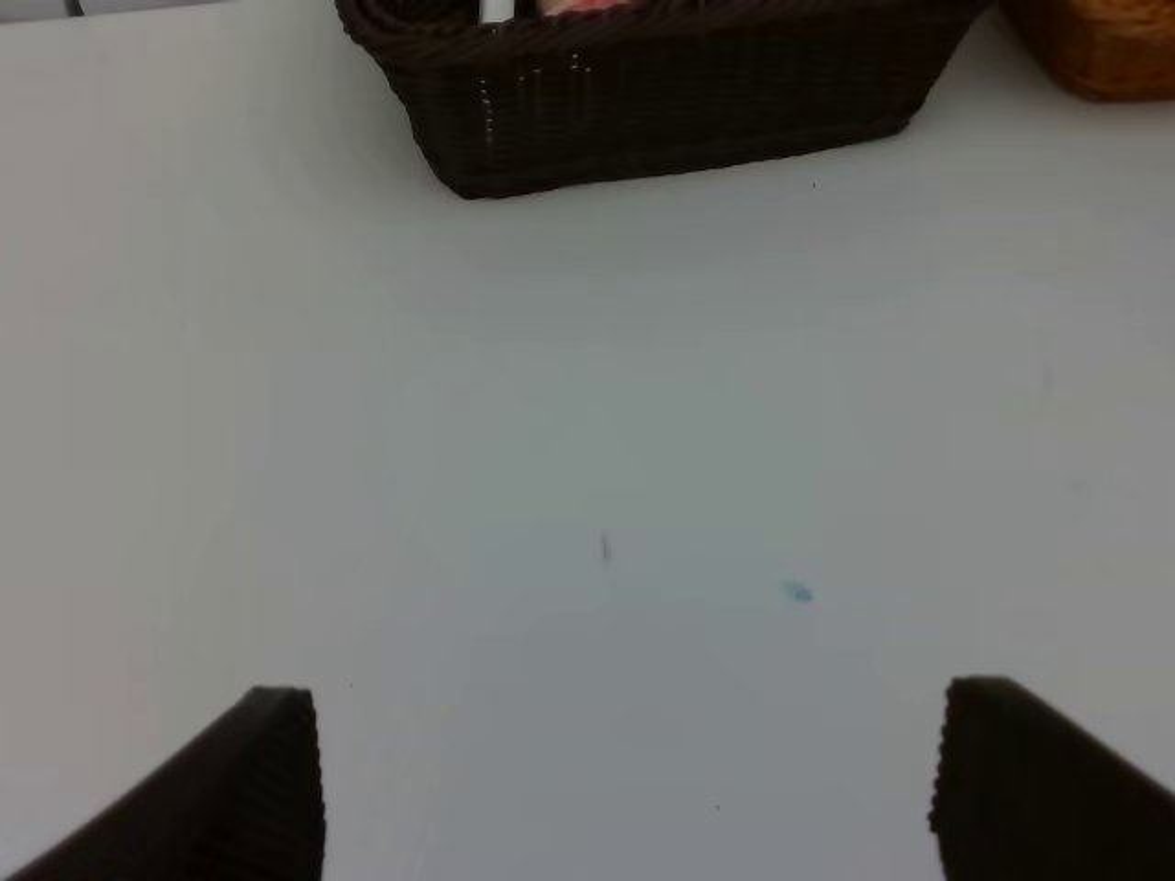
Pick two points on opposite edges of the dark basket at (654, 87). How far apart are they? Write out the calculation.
Real span ≈ 24.7 cm
Edges: (402, 99), (922, 99)
Span in the image = 922 - 402 = 520 px
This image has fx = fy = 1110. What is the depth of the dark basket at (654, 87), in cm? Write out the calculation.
Depth = focal length · real span / span in the image = 1110 · 24.7 / 520 = 52.7 cm
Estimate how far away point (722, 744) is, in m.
0.378
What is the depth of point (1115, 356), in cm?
48.8
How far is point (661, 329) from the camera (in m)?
0.495
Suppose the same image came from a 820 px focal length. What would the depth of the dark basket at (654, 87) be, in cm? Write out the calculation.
Depth = focal length · real span / span in the image = 820 · 24.7 / 520 = 39.0 cm
